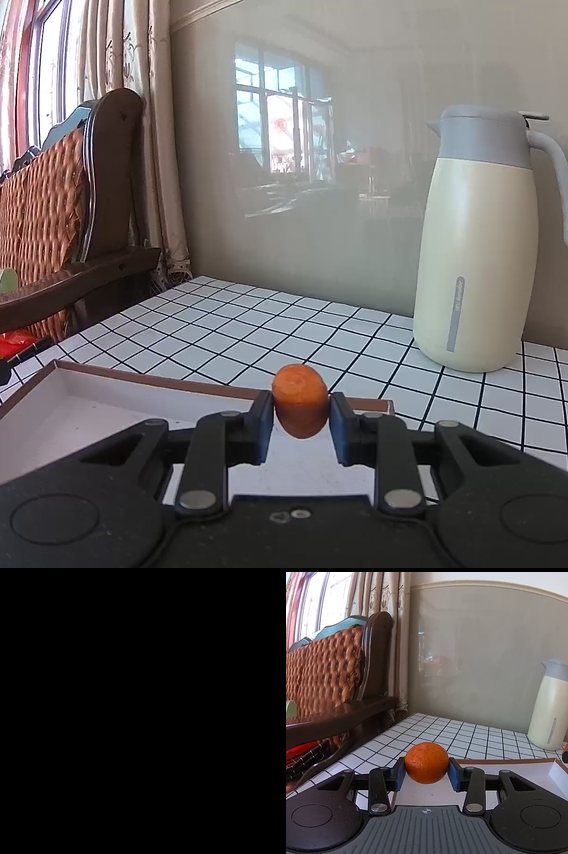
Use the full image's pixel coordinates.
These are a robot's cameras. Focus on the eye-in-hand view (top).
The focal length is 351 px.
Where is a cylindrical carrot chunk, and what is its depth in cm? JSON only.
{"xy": [299, 401], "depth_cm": 12.7}
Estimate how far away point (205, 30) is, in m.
0.49
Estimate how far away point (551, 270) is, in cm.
36.7
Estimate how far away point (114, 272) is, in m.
0.56
